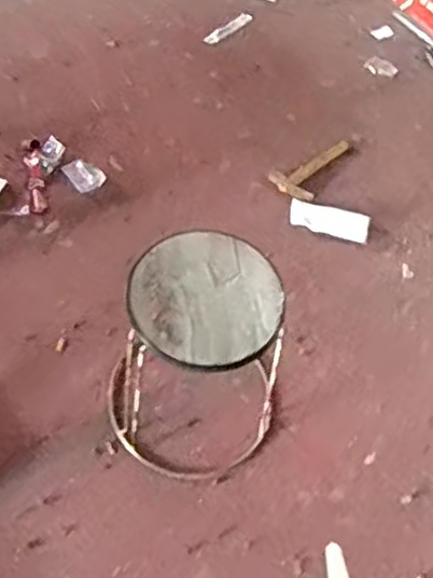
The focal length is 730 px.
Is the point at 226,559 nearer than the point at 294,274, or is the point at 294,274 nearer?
the point at 226,559

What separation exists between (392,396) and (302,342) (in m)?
0.242

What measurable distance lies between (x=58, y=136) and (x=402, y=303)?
43.80 inches

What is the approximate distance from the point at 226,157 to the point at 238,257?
848 mm

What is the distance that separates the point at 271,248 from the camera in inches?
79.46

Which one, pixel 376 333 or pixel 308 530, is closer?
pixel 308 530

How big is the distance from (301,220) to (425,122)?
614 millimetres

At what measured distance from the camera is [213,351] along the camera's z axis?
4.333 ft

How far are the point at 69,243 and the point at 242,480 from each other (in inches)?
29.99

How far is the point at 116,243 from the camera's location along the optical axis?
199.1cm

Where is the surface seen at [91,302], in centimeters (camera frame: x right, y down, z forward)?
(-32.3, 3.0, 189.2)

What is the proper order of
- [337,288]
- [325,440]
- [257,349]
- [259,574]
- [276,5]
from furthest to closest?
[276,5]
[337,288]
[325,440]
[259,574]
[257,349]

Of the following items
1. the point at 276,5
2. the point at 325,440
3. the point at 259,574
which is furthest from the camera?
the point at 276,5

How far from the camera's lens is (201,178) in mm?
2156

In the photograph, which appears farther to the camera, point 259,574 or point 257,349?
point 259,574

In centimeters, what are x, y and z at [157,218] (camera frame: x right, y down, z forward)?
(-16.5, -20.0, 203.6)

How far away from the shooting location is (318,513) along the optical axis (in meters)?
1.667

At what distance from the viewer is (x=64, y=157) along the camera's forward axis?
214.9 centimetres

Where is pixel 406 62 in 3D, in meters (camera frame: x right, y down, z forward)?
(0.691, -0.820, 2.576)

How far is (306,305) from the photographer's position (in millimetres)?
1923

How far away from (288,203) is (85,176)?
60.2cm

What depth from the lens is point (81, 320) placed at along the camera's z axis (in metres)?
1.864

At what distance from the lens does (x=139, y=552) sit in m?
1.590
